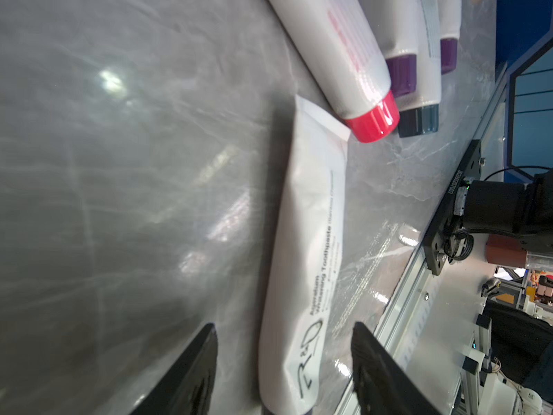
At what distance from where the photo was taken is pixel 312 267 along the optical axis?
11.0 centimetres

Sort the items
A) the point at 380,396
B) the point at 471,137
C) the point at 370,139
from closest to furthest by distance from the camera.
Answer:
1. the point at 380,396
2. the point at 370,139
3. the point at 471,137

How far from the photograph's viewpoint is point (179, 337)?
0.330ft

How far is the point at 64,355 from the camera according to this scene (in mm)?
78

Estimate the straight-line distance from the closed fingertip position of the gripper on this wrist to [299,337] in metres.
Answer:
0.02

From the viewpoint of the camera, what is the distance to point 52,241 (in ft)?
0.24

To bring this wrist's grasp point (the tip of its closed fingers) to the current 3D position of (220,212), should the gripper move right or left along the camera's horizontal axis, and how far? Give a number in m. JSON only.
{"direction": "left", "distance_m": 0.029}

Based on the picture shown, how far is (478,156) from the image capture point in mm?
339

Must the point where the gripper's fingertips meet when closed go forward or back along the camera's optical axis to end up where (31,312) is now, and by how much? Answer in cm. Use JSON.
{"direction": "back", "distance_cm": 2.4}

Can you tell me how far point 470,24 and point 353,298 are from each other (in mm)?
323

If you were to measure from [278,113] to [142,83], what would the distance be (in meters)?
0.06

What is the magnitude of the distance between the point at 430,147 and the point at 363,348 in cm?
22.8

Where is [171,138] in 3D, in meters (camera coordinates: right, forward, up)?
(-0.038, 0.087, 0.024)

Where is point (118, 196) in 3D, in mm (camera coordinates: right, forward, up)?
(-53, 80, 3)

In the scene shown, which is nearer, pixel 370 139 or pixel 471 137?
pixel 370 139

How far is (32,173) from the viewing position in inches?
2.66

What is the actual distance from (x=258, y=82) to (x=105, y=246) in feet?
0.28

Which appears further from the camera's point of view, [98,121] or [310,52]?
[310,52]

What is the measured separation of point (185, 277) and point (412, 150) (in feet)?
0.70

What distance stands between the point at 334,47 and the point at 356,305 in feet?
0.56

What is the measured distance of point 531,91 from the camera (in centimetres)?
42.2

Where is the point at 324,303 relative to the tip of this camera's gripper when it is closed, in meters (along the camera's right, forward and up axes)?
(0.020, 0.023, 0.003)

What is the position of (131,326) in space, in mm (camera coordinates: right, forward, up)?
(-53, 89, -41)

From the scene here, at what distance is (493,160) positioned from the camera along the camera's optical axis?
0.44 m

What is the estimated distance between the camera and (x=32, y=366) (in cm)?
7.4

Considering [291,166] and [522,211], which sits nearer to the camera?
[291,166]

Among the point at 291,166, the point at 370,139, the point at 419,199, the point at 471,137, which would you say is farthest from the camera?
the point at 471,137
